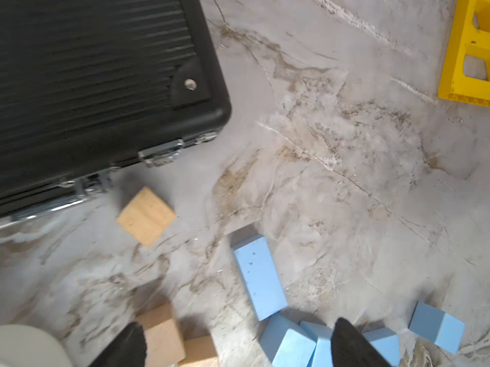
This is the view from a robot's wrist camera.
- What is the true length of the long blue bar, not its size in pixels?
- 2.5 inches
- Let's figure out how wide the long blue bar is.
- 1.2 inches
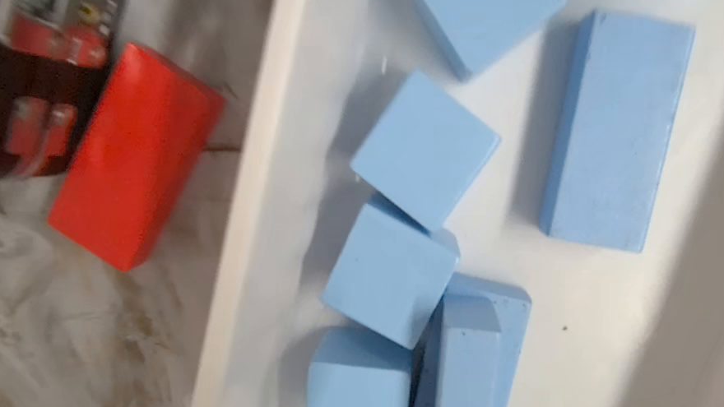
- What is the true length of the red block, not its size in pixels?
- 2.4 inches
